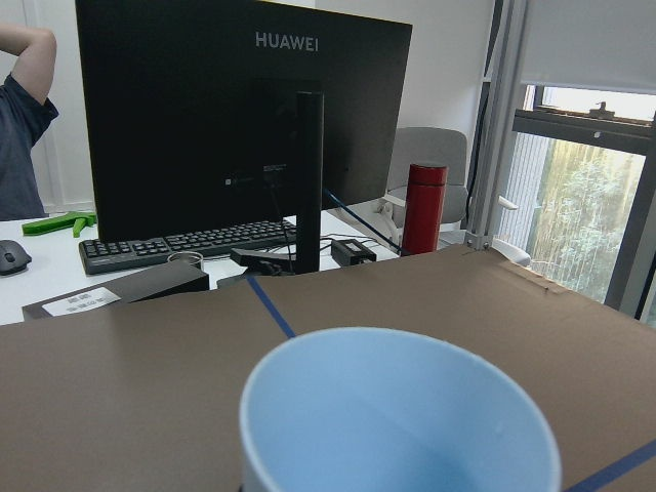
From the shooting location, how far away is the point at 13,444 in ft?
1.134

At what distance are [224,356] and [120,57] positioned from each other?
14.59 inches

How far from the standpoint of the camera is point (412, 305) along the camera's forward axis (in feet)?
1.902

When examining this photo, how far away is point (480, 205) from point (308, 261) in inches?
11.23

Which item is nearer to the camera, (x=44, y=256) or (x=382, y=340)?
(x=382, y=340)

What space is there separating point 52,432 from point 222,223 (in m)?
0.400

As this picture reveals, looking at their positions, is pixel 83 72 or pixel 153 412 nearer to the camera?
pixel 153 412

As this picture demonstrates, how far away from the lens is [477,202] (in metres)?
0.748

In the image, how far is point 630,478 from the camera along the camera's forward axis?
34.9 centimetres

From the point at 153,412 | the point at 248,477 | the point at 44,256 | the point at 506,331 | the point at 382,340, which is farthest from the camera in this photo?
the point at 44,256

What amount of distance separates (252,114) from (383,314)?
0.342 m

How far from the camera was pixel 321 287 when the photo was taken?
61.4 centimetres

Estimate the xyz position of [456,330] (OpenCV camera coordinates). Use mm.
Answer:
(144, 97, 531)

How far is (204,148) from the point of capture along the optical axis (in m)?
0.655

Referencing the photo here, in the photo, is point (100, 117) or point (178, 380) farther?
point (100, 117)

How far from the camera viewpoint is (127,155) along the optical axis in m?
0.600

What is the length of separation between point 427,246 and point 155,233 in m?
0.442

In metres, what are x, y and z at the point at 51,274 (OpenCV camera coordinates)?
(-0.483, 0.052, 0.824)

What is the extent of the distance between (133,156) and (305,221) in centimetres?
25.0

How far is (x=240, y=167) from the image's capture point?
2.289 ft

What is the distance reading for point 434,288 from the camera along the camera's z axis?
24.76 inches

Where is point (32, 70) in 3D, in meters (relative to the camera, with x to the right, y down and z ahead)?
(-0.838, -0.494, 1.333)

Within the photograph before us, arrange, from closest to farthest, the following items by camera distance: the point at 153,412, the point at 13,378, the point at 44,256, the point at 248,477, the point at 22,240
the point at 248,477, the point at 153,412, the point at 13,378, the point at 44,256, the point at 22,240
